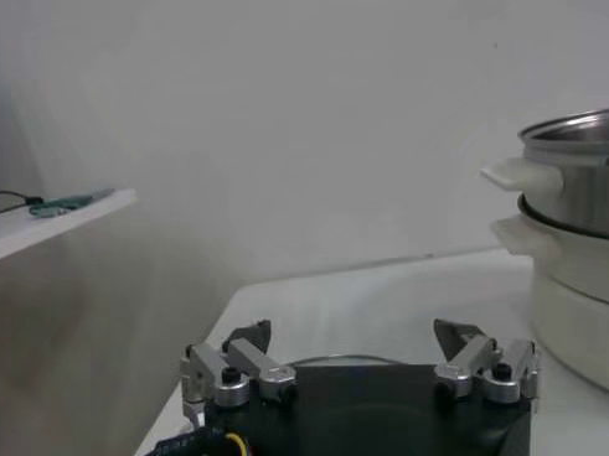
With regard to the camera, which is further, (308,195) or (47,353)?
(47,353)

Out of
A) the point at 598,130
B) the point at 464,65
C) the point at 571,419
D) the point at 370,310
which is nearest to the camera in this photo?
the point at 571,419

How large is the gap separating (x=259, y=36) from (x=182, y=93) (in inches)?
6.19

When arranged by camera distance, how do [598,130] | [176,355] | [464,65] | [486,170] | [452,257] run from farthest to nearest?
[176,355] → [452,257] → [464,65] → [598,130] → [486,170]

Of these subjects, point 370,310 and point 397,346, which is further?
point 370,310

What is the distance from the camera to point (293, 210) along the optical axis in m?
0.713

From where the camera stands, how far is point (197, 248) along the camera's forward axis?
2.483 feet

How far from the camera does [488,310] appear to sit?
1.645 feet

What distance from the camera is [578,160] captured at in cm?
29.8

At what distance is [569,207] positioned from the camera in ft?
1.041

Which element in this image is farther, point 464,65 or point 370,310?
point 464,65

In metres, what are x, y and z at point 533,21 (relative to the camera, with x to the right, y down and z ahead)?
(0.342, -0.307, 0.582)

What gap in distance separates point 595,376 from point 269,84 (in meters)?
0.576

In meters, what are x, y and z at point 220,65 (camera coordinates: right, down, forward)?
(-0.134, -0.261, 0.665)

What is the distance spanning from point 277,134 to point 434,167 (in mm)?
266

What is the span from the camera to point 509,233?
381mm

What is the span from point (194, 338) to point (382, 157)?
1.638ft

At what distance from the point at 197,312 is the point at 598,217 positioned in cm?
67.8

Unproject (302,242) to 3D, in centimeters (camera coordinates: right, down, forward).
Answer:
(-0.3, 2.5, 72.8)

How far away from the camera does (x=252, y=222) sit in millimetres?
730

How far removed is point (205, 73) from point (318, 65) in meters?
0.184

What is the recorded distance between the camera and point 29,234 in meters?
0.440

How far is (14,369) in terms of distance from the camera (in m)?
0.885
